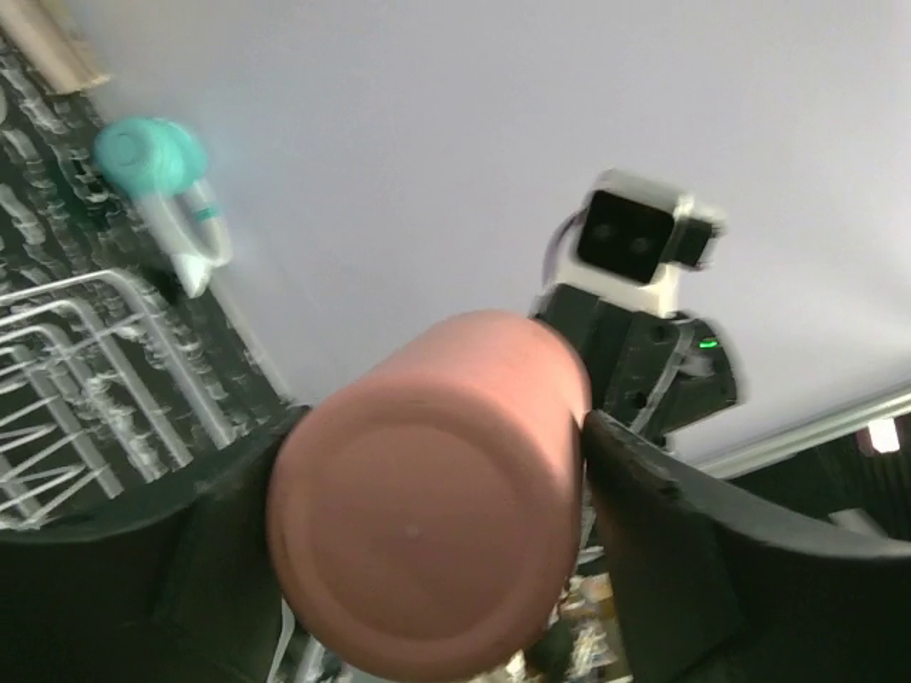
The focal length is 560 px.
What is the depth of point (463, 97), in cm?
69.2
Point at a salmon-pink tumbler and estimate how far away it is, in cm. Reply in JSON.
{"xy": [424, 497], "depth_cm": 10.0}
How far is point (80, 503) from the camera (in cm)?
40.3
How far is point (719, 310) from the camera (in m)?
0.787
